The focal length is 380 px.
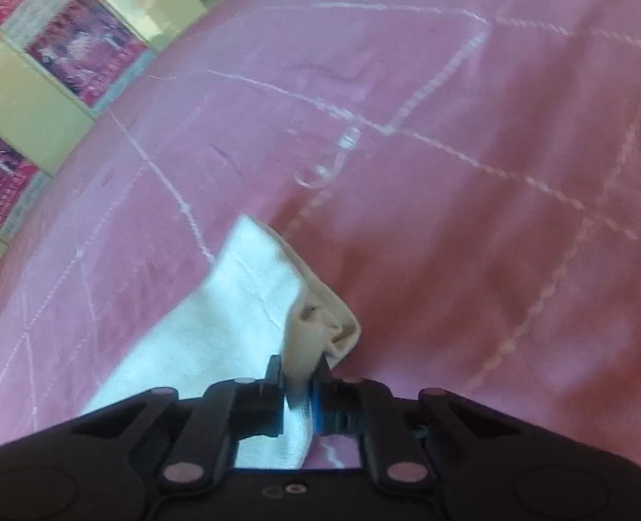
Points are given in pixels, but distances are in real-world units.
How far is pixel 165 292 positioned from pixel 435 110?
239mm

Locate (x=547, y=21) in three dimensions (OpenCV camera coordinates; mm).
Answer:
(171, -179, 203)

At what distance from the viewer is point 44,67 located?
1.181 metres

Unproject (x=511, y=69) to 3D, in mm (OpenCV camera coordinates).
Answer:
(125, -125, 202)

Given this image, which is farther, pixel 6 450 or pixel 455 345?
pixel 455 345

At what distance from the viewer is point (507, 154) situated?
174 mm

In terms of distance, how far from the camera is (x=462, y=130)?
0.659 ft

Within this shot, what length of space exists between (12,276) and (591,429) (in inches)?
42.04

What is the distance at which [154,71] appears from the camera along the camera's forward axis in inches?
34.23

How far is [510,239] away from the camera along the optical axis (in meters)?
0.150

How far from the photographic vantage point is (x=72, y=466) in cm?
4.7

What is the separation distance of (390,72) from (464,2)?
0.115 m

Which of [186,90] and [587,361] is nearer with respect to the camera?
[587,361]

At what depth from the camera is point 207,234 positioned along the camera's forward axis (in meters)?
0.290

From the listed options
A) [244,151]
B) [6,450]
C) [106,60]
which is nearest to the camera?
[6,450]

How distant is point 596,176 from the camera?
136 mm

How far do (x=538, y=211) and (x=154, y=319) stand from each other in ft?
0.880

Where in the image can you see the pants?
[245, 305]
